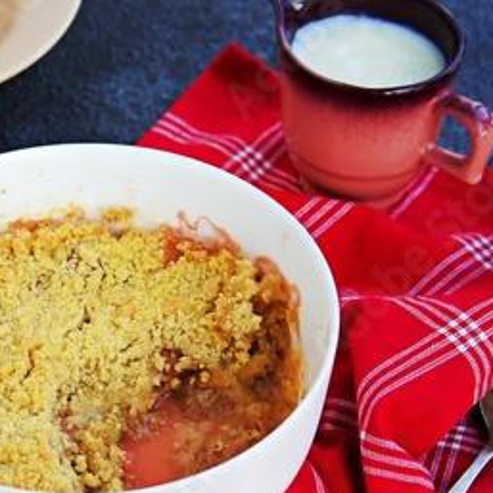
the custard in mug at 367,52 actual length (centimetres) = 7.0
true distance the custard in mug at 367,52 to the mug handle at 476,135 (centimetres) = 6.7
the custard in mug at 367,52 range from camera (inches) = 34.0
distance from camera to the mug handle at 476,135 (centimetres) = 83.2
